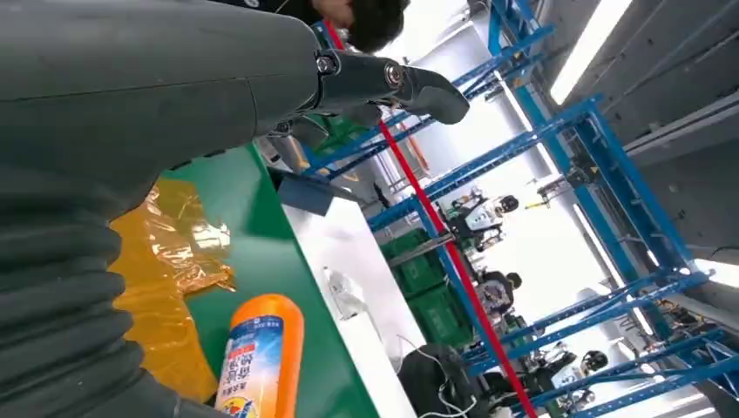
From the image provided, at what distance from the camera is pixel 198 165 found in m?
0.573
